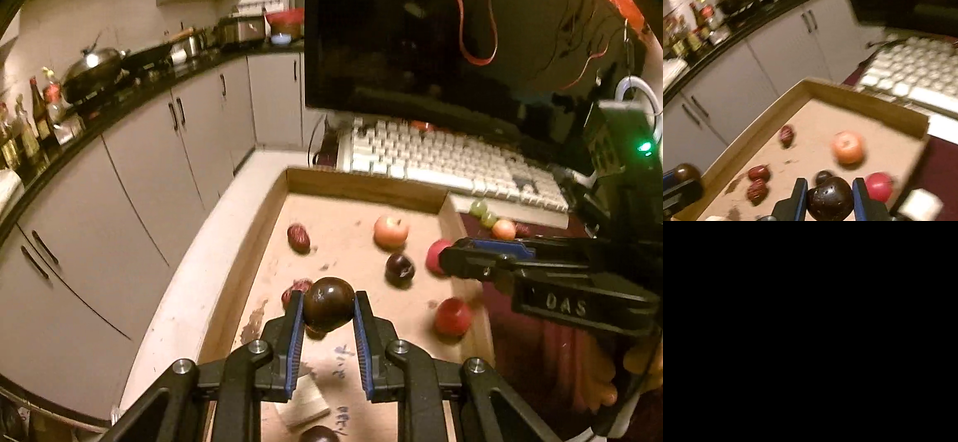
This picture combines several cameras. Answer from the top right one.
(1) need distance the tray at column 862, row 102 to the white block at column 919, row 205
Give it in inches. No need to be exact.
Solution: 6 inches
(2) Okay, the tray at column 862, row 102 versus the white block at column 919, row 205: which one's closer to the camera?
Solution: the white block
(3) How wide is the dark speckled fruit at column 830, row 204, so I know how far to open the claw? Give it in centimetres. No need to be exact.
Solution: 3 centimetres
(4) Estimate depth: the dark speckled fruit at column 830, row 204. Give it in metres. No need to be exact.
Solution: 0.10 metres
